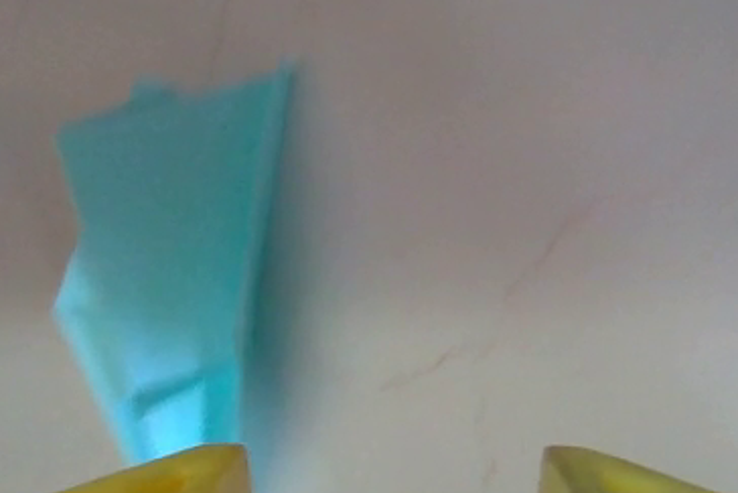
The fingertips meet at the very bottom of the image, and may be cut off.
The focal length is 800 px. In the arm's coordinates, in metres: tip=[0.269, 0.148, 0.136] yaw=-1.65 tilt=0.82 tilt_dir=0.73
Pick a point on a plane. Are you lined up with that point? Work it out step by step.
Plane: at (177, 260)
Where the gripper would land if lowered straight down: (719, 364)
Gap right in the picture ≈ -0.172 m
Gap up in the picture ≈ 0.023 m
Picture right, in the arm's axes = (cos(yaw), sin(yaw)) = (cos(-1.65), sin(-1.65)) = (-0.079, -0.997)
Picture up, in the arm's axes = (-sin(yaw), cos(yaw)) = (0.997, -0.079)
Move = gap right * picture right + gap up * picture up = -0.172 * (-0.079, -0.997) + 0.023 * (0.997, -0.079) = (0.037, 0.170) m
New position = tip + move = (0.269, 0.148) + (0.037, 0.170) = (0.306, 0.318) m
Distance to move = sqrt(0.037^2 + 0.170^2) = 0.174 m
Lined up (within 0.02 m)? 0.174 >= 0.02, so no
